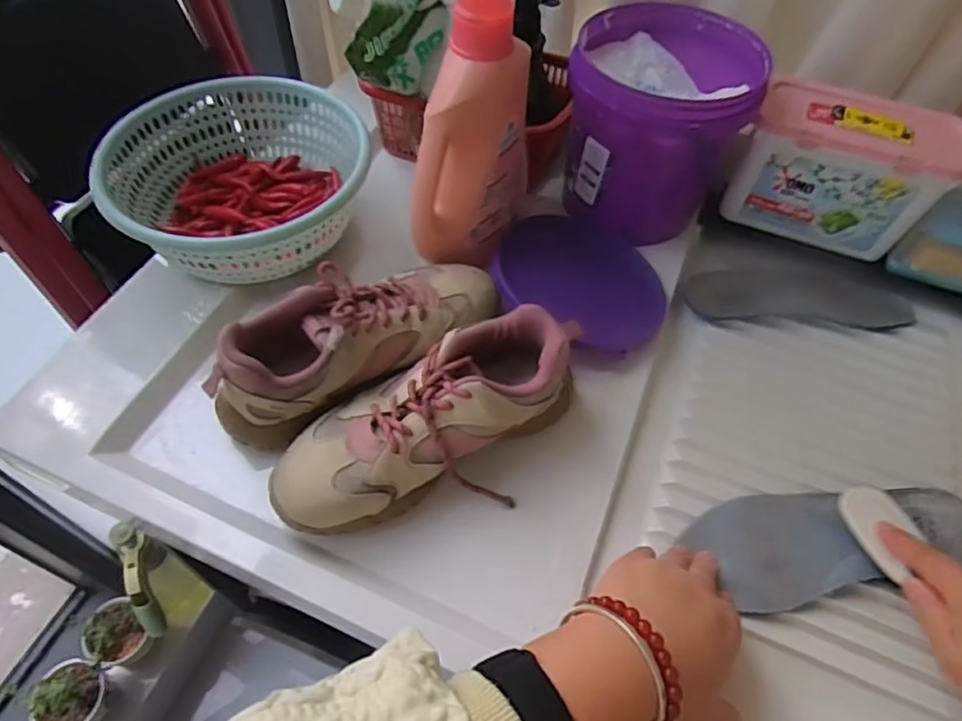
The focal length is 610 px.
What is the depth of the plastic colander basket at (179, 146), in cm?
55.1
